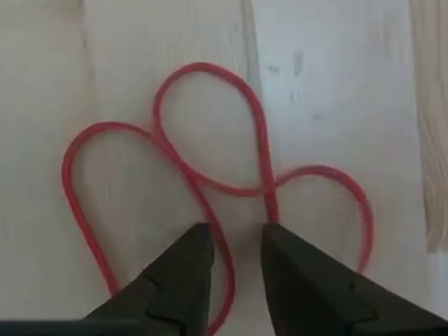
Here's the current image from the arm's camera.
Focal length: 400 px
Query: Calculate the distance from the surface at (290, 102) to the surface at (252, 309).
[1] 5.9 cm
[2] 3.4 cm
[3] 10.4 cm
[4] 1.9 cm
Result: [1] 5.9 cm
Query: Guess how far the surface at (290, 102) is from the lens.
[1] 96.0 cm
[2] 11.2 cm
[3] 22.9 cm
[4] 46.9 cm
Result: [2] 11.2 cm
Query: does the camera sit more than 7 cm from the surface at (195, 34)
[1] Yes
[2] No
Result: [1] Yes
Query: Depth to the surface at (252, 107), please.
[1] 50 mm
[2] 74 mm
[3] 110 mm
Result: [3] 110 mm
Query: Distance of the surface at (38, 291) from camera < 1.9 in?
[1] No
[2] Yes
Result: [1] No
